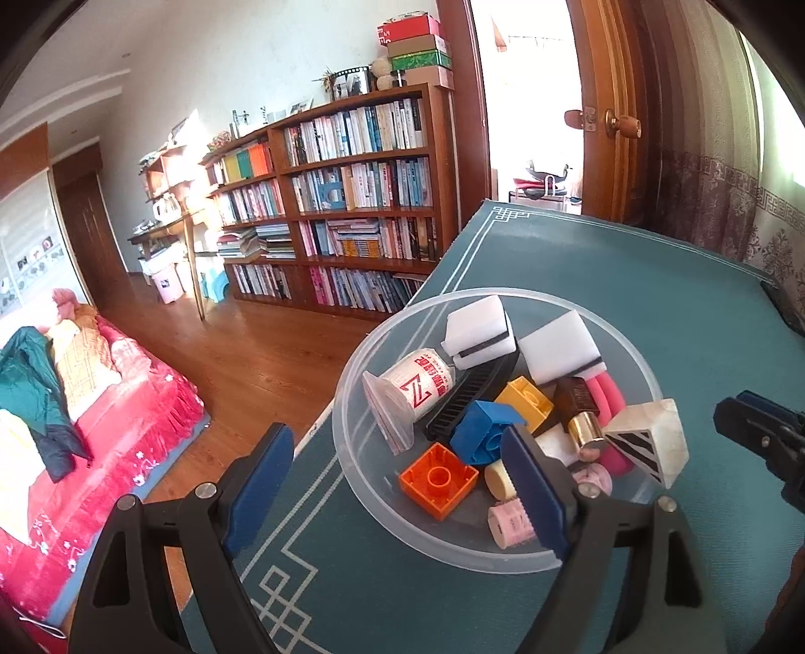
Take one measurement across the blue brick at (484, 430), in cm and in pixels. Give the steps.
Physical size ≈ 3.8 cm
Edges: (462, 461), (505, 403)
Apparent size = √((505 − 462)² + (461 − 403)²) = 72 px
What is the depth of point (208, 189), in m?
1.600
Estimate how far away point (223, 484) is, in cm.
7.1
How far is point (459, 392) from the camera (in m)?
0.199
